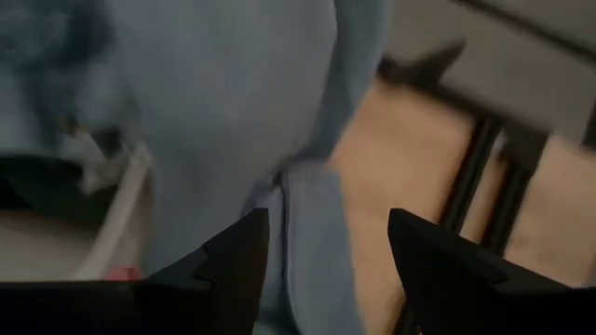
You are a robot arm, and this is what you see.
The picture puts pixel (449, 155) at a depth of 38.4 cm.
Pixel (390, 102) is at a depth of 39.1 cm.
Of pixel (230, 315) and pixel (293, 317), the one farther from the camera is pixel (293, 317).
Going straight from pixel (390, 102) to pixel (449, 155) covers 10.1 cm.
Measured point to point, pixel (408, 88) and pixel (550, 194) are 22.4 cm apart.
